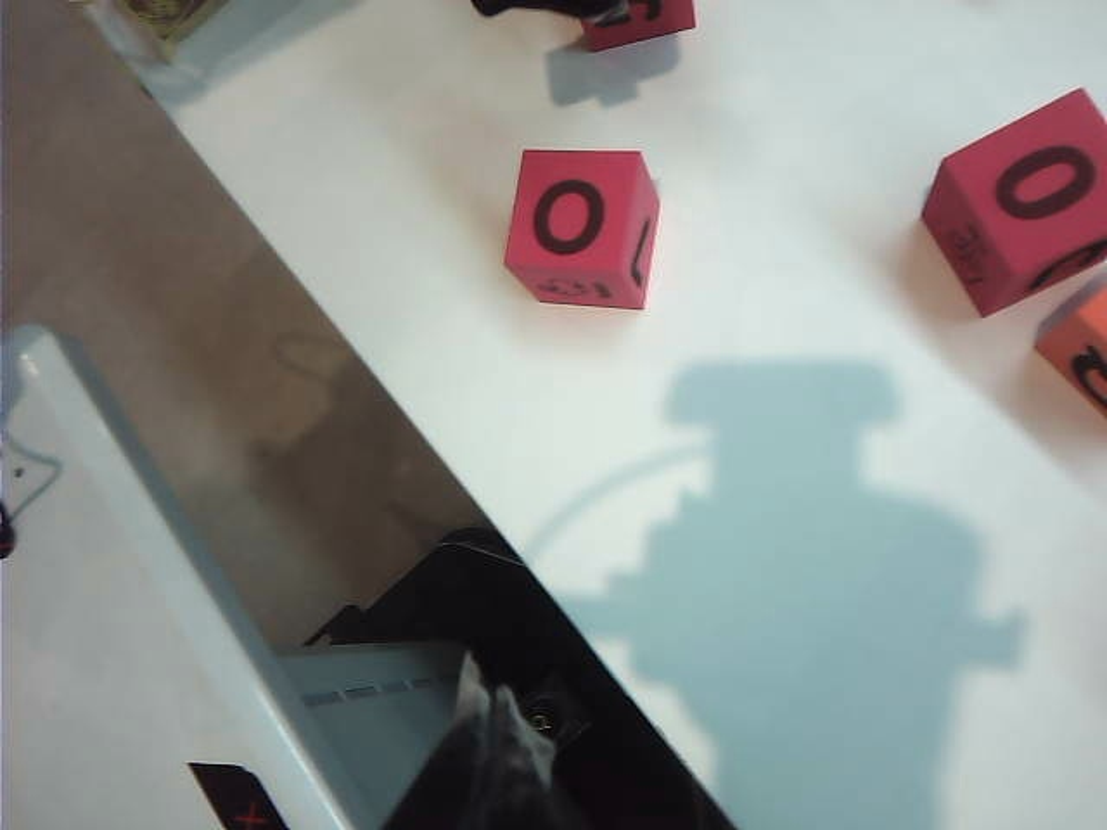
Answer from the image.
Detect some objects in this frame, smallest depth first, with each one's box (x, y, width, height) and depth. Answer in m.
1. red cube: [922, 90, 185, 226], 0.270 m
2. red cube: [505, 150, 154, 160], 0.313 m

